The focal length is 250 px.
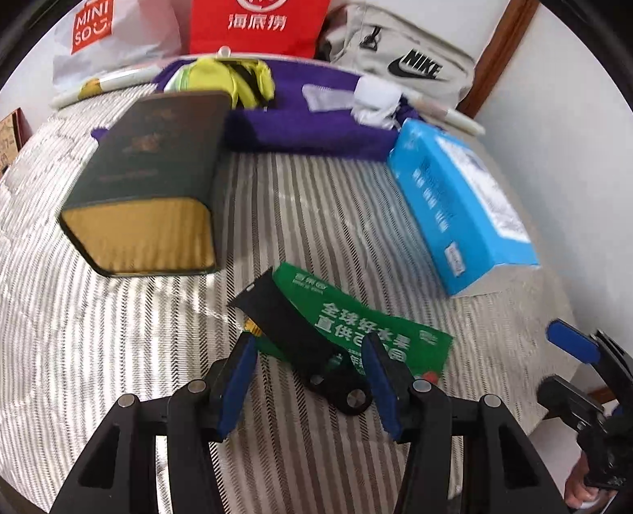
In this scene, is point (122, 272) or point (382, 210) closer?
point (122, 272)

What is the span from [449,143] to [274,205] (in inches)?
6.70

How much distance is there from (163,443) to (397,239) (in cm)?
20.6

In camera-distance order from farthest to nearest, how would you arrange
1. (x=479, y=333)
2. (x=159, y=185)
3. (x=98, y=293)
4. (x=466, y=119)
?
(x=466, y=119) → (x=479, y=333) → (x=98, y=293) → (x=159, y=185)

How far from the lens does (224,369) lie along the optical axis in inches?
3.20

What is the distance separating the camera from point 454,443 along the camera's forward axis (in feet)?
0.372

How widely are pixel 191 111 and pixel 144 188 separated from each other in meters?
0.068

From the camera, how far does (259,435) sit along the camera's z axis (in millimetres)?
96

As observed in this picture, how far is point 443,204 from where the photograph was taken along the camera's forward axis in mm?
168

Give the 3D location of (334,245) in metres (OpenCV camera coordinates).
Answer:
(0.012, -0.008, 0.168)

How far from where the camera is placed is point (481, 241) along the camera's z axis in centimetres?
13.4

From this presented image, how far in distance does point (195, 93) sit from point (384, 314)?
0.191 m

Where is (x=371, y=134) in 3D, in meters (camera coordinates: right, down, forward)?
(0.051, -0.114, 0.208)

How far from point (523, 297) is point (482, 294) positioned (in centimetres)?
9.8

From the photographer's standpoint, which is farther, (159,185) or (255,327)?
(255,327)

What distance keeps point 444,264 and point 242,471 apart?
18.8 centimetres

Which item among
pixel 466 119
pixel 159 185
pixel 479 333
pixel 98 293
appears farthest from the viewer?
pixel 466 119

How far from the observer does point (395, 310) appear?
0.154 m

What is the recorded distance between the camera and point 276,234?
16.0cm

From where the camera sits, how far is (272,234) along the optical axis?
15.9 cm

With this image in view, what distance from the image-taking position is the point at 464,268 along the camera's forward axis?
0.496 feet

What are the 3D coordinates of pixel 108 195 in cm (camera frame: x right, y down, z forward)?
(-8.3, -2.7, 7.2)

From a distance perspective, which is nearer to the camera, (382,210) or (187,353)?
(187,353)
